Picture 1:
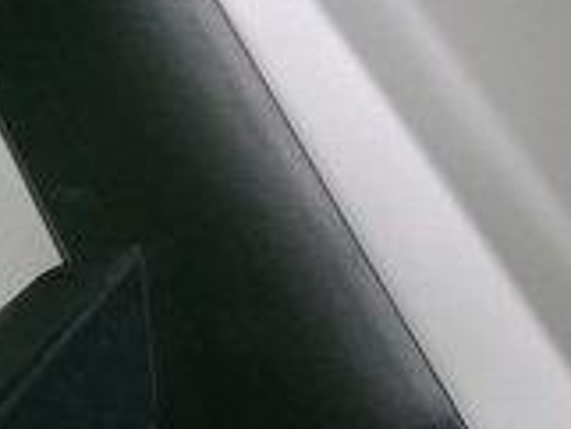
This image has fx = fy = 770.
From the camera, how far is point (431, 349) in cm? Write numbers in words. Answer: twenty centimetres
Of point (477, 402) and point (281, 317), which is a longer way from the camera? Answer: point (477, 402)
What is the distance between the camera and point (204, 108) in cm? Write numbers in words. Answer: fifteen centimetres
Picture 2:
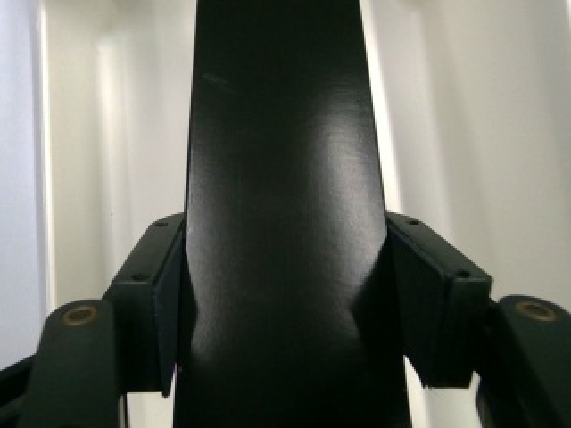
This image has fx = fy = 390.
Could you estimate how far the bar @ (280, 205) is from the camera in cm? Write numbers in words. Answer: nine centimetres
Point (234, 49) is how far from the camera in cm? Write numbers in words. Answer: ten centimetres
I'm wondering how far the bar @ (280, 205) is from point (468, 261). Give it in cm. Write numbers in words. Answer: four centimetres
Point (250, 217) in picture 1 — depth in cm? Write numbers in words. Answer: fifteen centimetres
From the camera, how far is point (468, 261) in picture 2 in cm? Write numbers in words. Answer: eight centimetres
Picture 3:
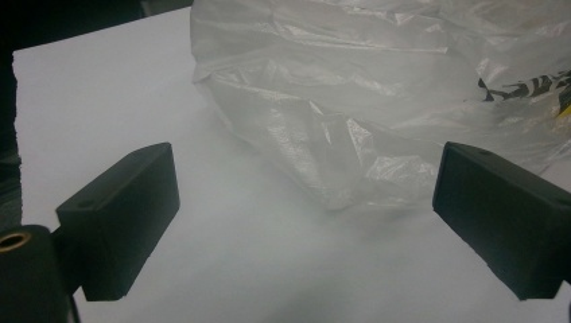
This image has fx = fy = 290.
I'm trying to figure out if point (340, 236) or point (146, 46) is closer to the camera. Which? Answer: point (340, 236)
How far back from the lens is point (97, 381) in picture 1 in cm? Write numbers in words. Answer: eight centimetres
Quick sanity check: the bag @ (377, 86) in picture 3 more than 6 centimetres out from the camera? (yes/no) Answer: yes
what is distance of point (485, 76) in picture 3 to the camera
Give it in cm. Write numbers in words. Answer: seventeen centimetres
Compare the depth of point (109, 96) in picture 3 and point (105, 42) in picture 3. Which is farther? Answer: point (105, 42) in picture 3
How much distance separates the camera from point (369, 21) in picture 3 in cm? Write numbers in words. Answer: fourteen centimetres
